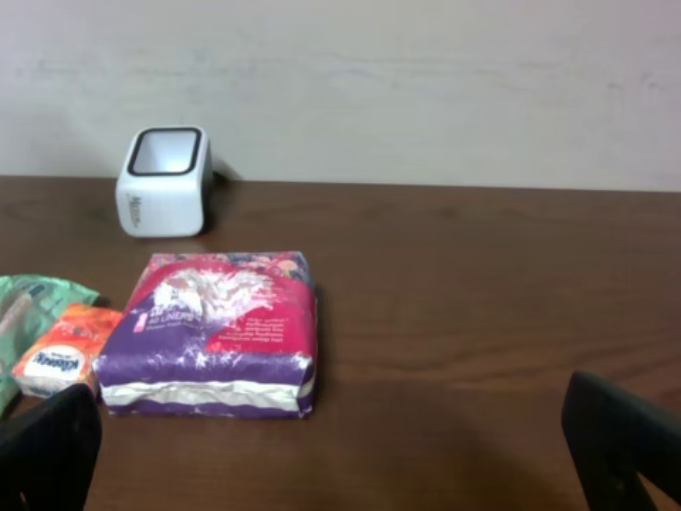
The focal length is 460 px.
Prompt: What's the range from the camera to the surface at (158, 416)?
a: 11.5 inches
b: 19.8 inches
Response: a: 11.5 inches

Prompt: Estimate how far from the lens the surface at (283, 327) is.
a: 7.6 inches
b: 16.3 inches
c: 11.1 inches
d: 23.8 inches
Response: c: 11.1 inches

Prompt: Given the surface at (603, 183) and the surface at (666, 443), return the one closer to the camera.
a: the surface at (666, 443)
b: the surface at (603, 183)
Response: a: the surface at (666, 443)

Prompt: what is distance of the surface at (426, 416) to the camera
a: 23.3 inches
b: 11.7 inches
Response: b: 11.7 inches

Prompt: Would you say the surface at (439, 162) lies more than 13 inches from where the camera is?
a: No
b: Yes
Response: b: Yes

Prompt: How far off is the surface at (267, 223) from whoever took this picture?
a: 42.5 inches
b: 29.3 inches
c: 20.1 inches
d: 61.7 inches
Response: c: 20.1 inches

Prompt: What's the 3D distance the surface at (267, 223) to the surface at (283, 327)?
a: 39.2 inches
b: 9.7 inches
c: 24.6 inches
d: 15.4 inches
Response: b: 9.7 inches

